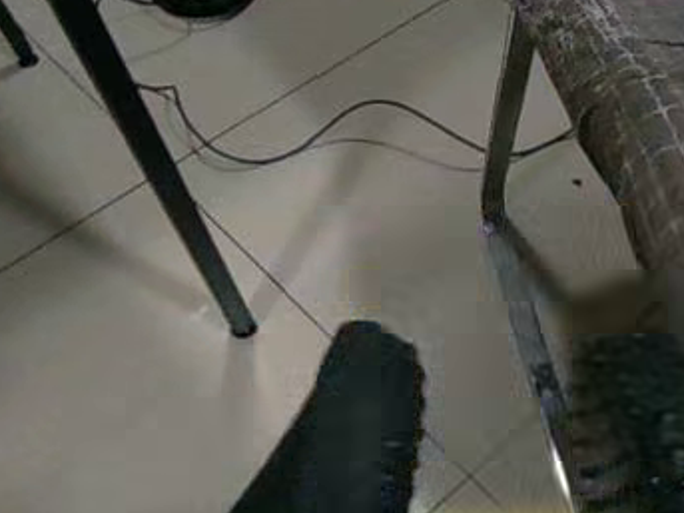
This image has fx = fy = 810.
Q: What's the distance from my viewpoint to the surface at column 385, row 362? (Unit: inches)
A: 3.5 inches from the camera.
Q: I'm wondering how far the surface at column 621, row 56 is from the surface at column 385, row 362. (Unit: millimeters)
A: They're about 419 millimeters apart.
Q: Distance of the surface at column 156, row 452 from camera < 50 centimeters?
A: No
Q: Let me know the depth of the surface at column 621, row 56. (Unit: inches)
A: 18.0 inches or so.
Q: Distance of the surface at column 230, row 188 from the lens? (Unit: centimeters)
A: The surface at column 230, row 188 sits about 98.7 centimeters away.
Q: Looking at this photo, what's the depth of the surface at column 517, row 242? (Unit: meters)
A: That's 0.876 meters.
